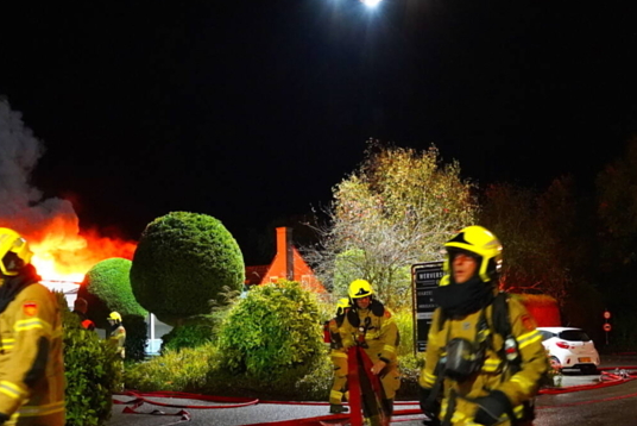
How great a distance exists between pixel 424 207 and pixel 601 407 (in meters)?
12.1

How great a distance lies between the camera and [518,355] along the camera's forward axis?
4.09 meters

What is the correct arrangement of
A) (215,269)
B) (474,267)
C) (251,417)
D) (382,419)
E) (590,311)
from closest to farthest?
(474,267) → (382,419) → (251,417) → (215,269) → (590,311)

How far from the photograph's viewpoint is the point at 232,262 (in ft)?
69.4

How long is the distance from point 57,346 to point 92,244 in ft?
136

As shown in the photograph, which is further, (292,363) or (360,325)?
(292,363)

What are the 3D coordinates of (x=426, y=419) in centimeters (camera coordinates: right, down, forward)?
(143, 276, 1060)

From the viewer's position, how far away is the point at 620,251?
39.9 meters

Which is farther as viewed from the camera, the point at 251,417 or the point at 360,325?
the point at 251,417

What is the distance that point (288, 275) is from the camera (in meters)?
23.8

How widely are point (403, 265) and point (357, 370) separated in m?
13.6

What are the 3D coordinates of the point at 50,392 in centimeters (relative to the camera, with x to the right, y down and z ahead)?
(-151, 101, 432)

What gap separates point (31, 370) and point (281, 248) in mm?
23472

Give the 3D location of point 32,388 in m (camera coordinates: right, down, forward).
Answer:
(-1.57, 0.96, 4.19)

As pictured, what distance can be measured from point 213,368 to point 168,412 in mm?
2795

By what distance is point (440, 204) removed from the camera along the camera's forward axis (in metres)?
25.0

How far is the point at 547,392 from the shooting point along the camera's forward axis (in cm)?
1540

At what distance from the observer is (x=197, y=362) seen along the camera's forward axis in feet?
53.2

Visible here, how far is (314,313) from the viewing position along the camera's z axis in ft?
49.1

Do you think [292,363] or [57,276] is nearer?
[292,363]

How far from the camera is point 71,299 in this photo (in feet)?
96.4

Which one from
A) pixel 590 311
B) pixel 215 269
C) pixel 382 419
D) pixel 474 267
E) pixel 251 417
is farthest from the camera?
pixel 590 311

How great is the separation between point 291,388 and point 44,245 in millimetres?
30469
